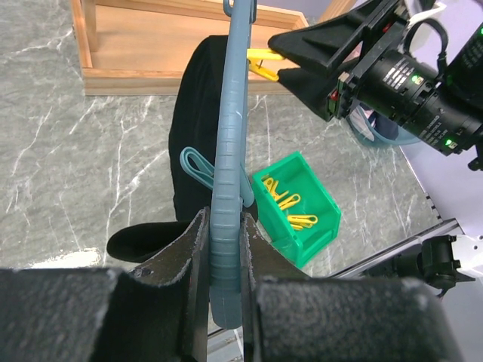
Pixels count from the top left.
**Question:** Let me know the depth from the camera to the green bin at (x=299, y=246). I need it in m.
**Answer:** 0.481 m

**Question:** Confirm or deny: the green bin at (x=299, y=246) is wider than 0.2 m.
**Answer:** no

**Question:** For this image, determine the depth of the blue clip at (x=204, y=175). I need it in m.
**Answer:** 0.182 m

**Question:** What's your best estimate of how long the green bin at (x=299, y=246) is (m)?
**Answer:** 0.185 m

